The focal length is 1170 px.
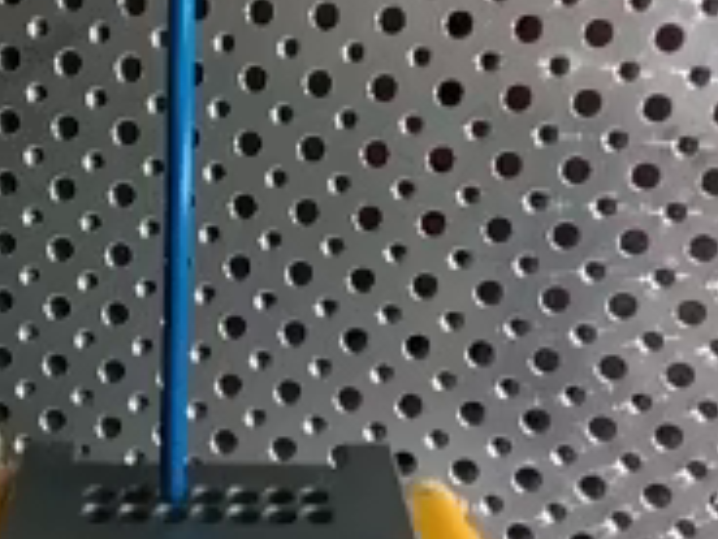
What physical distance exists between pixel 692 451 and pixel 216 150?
7.04 inches

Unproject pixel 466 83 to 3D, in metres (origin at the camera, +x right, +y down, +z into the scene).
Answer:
(0.032, -0.056, 0.371)

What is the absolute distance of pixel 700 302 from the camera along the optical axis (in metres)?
0.38

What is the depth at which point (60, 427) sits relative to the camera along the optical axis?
396 millimetres

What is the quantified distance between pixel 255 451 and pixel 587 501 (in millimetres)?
109

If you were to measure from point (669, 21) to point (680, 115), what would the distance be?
27mm

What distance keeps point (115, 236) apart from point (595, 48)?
0.16 metres

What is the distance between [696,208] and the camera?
1.234 feet

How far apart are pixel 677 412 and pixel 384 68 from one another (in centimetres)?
14.2

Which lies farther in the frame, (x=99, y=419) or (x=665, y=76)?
(x=99, y=419)

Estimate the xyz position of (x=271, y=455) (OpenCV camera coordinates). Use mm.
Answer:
(-29, 63, 394)

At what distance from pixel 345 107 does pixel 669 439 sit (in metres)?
0.15

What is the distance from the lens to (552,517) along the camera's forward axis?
0.40 meters

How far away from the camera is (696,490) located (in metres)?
0.39

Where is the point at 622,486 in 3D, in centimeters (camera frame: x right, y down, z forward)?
(8.4, 7.0, 39.3)

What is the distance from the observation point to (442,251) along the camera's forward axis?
38.0 cm

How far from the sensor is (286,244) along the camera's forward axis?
1.250 feet

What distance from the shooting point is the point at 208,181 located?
0.38m

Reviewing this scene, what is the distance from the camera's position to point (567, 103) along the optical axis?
0.37m
